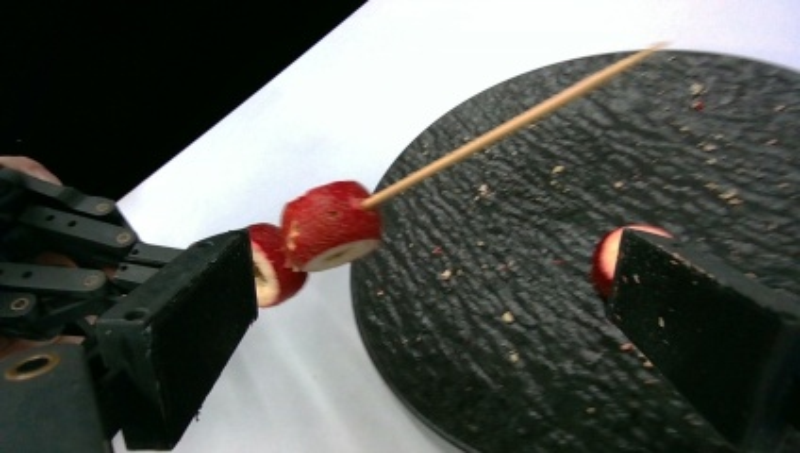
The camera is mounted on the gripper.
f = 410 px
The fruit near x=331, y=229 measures 3.0 cm across.
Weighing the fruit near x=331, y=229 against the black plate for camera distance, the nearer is the fruit.
